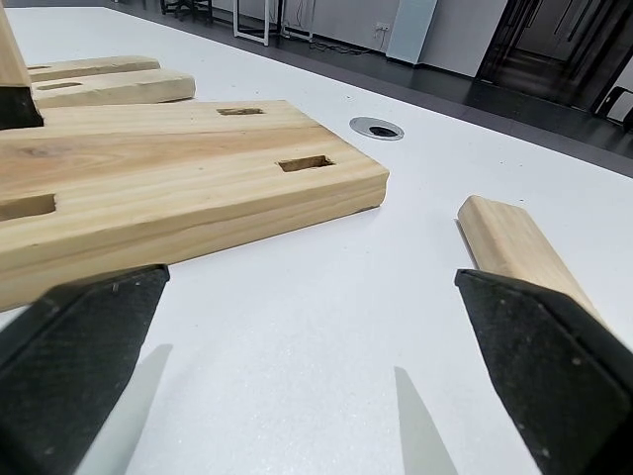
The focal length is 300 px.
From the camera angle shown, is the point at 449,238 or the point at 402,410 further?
the point at 449,238

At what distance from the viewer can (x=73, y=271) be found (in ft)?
0.383

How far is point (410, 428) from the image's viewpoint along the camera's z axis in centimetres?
10.3

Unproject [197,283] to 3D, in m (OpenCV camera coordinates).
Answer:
(-0.052, 0.013, 0.133)

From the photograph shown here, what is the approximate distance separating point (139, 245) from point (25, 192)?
0.167ft

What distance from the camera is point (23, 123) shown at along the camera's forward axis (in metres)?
0.158

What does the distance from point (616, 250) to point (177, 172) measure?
0.288 meters

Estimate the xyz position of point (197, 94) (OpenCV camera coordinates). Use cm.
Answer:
(-11.7, -16.0, 30.0)

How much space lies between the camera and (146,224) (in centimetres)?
12.2

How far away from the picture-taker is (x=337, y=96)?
37.5cm

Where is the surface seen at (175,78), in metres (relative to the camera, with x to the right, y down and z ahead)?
(-0.126, -0.159, 0.271)

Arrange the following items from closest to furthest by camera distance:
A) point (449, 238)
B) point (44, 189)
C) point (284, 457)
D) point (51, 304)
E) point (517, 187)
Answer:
point (51, 304), point (284, 457), point (44, 189), point (449, 238), point (517, 187)

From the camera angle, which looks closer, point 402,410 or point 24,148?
point 402,410

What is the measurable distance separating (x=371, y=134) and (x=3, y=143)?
26.7 cm

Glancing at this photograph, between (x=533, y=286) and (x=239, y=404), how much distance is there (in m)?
0.093

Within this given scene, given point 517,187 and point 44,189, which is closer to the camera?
point 44,189

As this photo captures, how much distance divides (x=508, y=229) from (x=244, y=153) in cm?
15.8

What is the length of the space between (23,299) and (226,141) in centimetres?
12.8

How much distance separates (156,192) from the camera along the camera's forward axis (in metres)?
0.136

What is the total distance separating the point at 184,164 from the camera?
6.18 inches

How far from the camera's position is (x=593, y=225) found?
0.757 ft

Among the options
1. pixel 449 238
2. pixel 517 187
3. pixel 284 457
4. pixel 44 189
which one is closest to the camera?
pixel 284 457

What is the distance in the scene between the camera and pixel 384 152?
27.0cm
